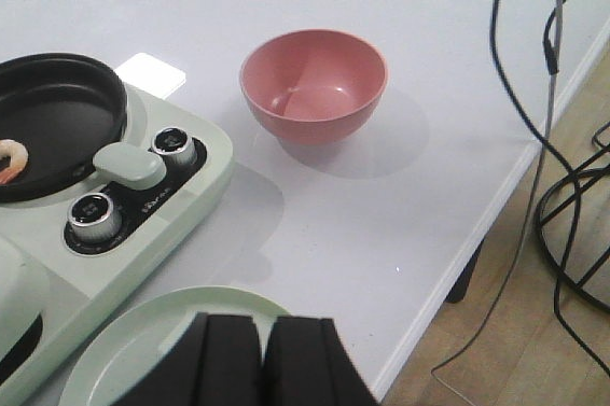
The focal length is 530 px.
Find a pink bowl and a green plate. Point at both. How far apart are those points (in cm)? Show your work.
Pink bowl: pixel (314, 83), depth ≈ 54.6 cm
Green plate: pixel (129, 347), depth ≈ 38.9 cm
Difference in the image plane ≈ 28.2 cm
Depth difference = 54.6 - 38.9 = 15.7 cm
Distance = √(difference in the image plane² + depth difference²) = √(28.2² + 15.7²) = 32.3 cm
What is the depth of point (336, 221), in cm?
45.7
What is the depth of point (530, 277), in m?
1.317
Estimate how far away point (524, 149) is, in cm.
49.3
